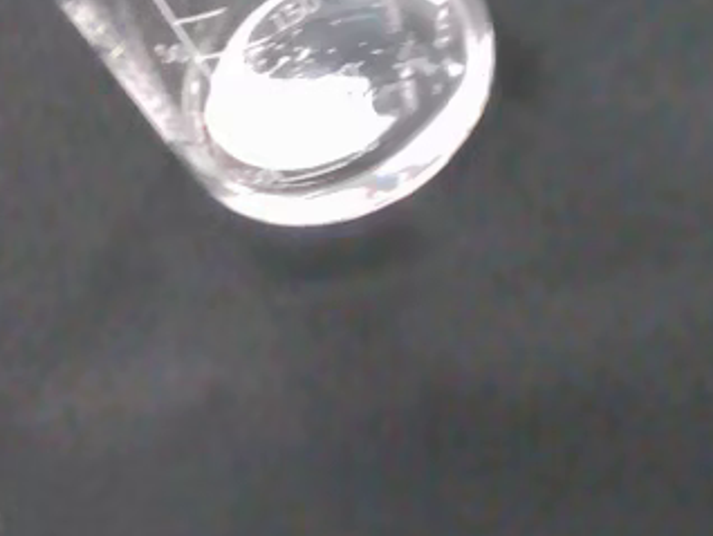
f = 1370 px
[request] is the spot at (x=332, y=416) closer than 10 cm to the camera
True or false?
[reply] false
